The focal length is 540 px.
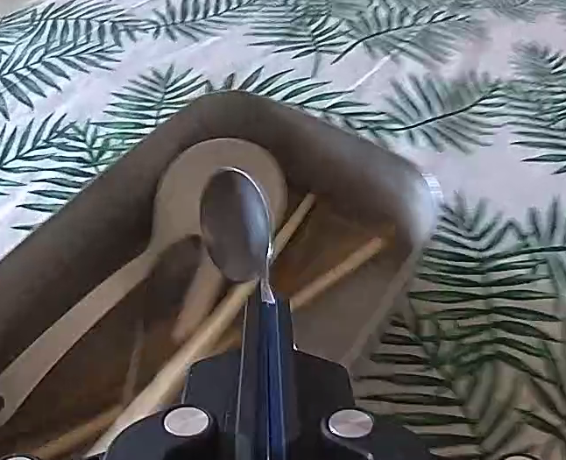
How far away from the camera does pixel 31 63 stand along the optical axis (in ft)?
1.147

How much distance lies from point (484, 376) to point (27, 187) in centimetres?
24.7

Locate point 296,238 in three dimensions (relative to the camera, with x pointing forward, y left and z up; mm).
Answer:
(250, -6, -4)

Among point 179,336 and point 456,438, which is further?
point 179,336

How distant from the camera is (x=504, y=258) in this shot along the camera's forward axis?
24.9cm

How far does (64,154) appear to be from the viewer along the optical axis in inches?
11.37

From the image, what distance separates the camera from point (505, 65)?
1.188 feet

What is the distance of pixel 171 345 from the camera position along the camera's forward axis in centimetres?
21.5

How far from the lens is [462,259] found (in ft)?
0.814

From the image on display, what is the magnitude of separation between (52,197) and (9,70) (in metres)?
0.147

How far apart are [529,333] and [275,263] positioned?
121 mm

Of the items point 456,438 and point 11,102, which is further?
point 11,102

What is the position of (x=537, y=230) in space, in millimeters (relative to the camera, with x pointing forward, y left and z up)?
(262, -134, -3)

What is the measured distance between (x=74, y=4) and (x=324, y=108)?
0.251m

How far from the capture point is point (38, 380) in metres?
0.187

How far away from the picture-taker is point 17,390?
0.601 feet

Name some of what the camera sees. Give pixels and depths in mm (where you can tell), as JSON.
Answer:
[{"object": "tray", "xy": [404, 256]}, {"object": "steel spoon", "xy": [236, 222]}, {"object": "ladle", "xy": [86, 318], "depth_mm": 199}]

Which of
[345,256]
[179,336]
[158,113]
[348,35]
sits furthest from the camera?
[348,35]
